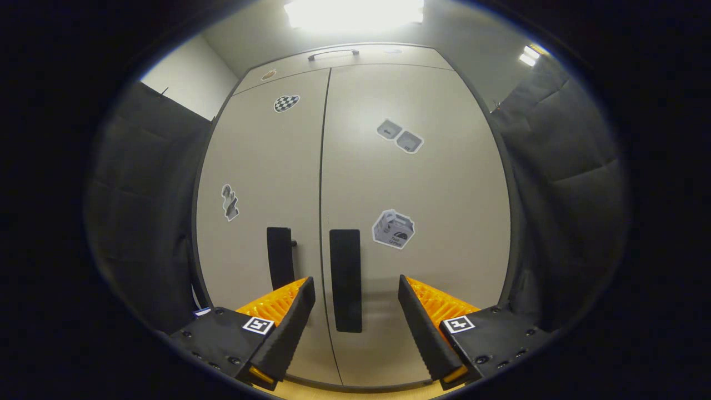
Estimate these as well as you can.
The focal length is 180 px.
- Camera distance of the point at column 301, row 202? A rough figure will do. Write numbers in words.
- Twenty-two centimetres.
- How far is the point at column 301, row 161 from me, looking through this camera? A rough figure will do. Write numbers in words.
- Twenty-three centimetres.
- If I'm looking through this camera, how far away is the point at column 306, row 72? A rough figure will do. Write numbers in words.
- Twenty-six centimetres.
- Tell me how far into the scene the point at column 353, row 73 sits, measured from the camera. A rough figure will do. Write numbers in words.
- Twenty-four centimetres.
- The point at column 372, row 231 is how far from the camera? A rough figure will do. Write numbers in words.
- Twenty centimetres.
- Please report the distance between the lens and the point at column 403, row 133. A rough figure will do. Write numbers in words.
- Twenty-two centimetres.
